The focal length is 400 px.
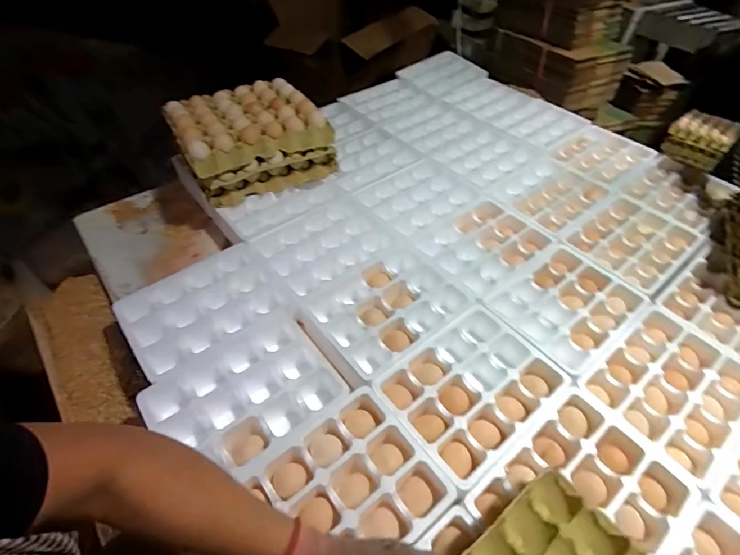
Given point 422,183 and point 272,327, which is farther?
point 422,183

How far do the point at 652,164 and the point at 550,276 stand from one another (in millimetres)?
512

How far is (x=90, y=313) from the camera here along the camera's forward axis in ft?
2.468

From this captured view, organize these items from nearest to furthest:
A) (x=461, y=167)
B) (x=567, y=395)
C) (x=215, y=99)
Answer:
(x=567, y=395) → (x=215, y=99) → (x=461, y=167)

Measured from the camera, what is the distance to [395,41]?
1.734 m

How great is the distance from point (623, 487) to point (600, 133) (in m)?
0.936

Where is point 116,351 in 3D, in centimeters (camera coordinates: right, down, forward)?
(-44.6, 13.0, 70.2)

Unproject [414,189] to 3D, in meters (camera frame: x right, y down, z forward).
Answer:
(0.101, -0.199, 0.898)

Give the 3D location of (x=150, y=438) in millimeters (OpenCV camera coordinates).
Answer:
(-184, 135, 335)

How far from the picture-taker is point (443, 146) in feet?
3.366

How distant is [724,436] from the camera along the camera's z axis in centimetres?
55.2

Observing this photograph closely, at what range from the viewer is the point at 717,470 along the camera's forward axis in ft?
1.691

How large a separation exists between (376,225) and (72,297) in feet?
1.994

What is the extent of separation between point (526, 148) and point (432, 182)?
0.986 ft

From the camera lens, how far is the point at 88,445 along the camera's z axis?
0.300m

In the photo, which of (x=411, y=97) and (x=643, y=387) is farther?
(x=411, y=97)

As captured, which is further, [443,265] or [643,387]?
[443,265]

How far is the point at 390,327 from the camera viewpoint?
657 mm

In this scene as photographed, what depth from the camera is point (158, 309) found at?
65.5 cm

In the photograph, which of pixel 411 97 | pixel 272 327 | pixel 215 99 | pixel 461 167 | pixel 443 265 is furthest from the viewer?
pixel 411 97

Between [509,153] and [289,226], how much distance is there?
589mm

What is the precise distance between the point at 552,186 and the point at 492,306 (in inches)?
16.25

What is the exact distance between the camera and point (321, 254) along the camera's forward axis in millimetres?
754
